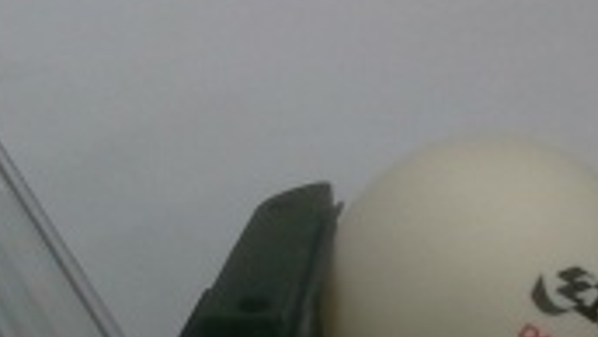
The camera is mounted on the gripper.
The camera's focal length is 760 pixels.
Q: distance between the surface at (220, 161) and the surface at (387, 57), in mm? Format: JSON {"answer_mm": 93}
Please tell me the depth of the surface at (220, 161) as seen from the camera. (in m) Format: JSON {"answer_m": 0.268}
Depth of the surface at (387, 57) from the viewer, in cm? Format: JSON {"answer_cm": 31.9}
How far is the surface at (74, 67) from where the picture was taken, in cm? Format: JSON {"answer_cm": 28.6}
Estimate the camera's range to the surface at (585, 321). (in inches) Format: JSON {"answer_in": 2.6}
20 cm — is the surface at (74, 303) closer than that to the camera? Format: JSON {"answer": true}
